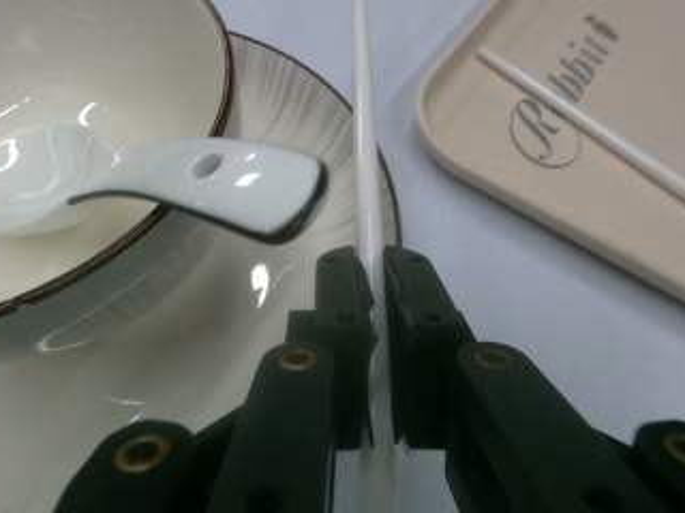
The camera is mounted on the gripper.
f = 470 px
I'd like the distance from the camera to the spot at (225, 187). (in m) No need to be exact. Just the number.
0.07
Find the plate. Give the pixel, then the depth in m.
(343, 137), 0.16 meters
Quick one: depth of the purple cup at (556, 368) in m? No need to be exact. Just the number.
no purple cup visible
